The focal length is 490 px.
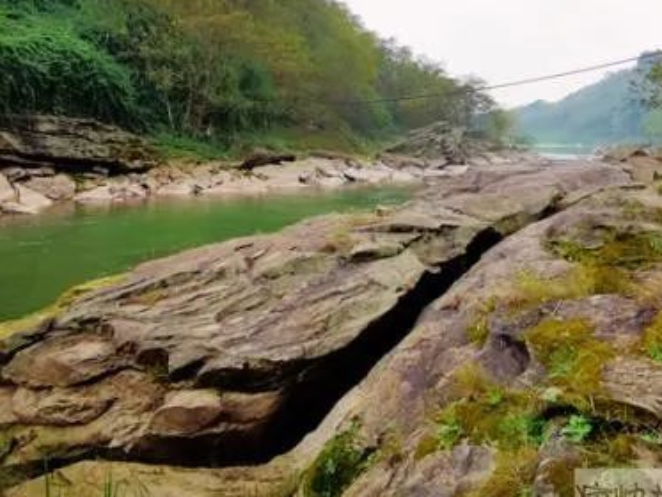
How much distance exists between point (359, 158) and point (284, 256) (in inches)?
1084

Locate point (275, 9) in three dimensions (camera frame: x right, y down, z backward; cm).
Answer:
(-449, -2037, -3912)

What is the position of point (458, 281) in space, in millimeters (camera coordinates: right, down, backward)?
(1202, 260, -4455)

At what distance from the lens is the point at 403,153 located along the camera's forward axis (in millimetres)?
40504

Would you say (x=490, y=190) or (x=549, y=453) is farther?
(x=490, y=190)

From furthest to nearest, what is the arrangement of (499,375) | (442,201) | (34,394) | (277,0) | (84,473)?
(277,0), (442,201), (34,394), (84,473), (499,375)

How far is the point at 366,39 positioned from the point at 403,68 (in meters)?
9.82

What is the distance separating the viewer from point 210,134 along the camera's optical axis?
91.7 feet

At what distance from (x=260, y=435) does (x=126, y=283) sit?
297 centimetres

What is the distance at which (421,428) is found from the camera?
2.52 m

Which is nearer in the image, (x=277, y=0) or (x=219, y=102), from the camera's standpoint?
(x=219, y=102)

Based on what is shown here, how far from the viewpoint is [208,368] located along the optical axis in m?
4.01

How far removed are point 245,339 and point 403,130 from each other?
53.3 meters

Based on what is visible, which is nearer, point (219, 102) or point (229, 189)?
point (229, 189)

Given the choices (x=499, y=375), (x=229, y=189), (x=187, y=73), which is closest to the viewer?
(x=499, y=375)

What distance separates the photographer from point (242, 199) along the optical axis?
57.6ft

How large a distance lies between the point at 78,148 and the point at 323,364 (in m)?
18.7

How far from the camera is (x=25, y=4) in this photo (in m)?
22.3

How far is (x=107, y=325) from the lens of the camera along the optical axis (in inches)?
192

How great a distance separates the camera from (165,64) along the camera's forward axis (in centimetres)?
2605

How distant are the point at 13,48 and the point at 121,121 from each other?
5177 mm

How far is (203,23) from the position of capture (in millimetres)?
26124

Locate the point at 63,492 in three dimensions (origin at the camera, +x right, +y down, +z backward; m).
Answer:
(-1.34, 1.20, -2.97)
